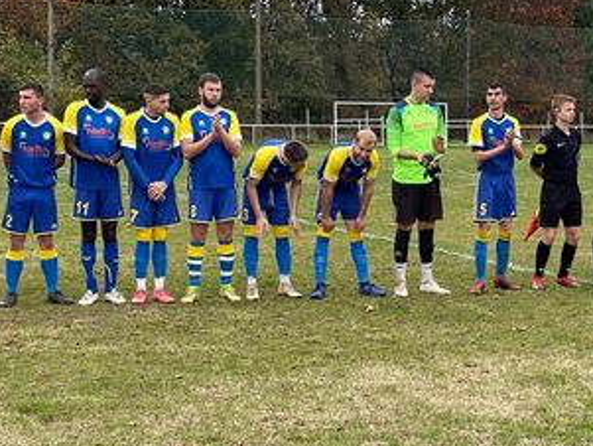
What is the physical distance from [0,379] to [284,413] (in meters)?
1.92

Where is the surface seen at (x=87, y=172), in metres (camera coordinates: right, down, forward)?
(-1.80, -0.44, 8.99)

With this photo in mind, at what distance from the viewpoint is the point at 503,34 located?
4124 cm

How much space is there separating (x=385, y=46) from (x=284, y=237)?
31.8m

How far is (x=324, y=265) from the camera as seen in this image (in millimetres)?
9228

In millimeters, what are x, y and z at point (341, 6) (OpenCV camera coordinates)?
(2659, -12626, 59036)

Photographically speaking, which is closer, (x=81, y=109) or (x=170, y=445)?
(x=170, y=445)

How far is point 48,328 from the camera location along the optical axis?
793 centimetres

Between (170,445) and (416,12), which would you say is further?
(416,12)

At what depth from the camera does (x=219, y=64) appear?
3798 cm

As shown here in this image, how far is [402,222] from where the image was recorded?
9.10 m

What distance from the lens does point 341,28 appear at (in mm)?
39261

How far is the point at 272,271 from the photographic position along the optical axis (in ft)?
35.2

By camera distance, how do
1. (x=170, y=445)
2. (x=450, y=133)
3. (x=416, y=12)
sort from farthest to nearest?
(x=416, y=12)
(x=450, y=133)
(x=170, y=445)

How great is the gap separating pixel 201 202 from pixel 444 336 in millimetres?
2710

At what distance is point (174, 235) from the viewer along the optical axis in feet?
44.5

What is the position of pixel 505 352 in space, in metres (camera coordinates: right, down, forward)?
(1.43, 0.89, 6.84)

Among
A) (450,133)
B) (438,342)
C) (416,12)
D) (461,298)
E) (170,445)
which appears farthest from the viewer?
(416,12)

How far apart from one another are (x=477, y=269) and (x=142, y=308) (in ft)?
10.1

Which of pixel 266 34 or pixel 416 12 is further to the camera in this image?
pixel 416 12

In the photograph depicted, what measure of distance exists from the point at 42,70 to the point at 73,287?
84.4ft

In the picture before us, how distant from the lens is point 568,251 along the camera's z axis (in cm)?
945

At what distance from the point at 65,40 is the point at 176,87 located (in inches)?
155
